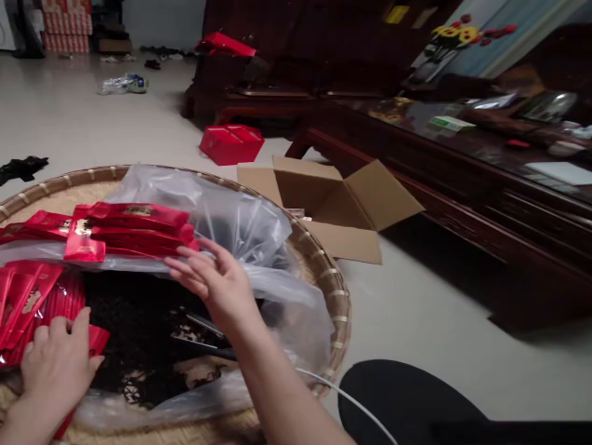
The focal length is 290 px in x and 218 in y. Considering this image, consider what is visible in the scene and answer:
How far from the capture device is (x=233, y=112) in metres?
1.804

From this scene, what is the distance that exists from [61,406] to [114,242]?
0.795 feet

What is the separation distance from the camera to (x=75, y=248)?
1.050 ft

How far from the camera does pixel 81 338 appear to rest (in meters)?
0.283

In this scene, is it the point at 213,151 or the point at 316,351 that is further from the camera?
the point at 213,151

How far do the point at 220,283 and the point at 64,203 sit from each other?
0.491 meters

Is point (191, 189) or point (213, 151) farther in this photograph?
point (213, 151)

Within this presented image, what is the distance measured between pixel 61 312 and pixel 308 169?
115.2 centimetres

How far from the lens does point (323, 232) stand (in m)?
0.974

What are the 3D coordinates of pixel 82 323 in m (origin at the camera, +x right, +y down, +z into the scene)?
(-0.253, 0.175, 0.303)

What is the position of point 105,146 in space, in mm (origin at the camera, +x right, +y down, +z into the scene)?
(-1181, -679, 1613)

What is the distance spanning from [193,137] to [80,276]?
6.124 ft

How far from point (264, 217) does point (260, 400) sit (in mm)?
357

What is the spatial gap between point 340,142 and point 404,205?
62.4 centimetres

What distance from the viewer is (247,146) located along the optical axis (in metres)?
1.783

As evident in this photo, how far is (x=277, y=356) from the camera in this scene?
31.0cm

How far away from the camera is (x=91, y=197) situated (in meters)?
0.567

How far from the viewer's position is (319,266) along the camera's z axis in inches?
25.11

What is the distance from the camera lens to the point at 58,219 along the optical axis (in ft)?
1.174

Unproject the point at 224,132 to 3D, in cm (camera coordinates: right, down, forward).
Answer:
(-38.7, -71.0, 170.6)
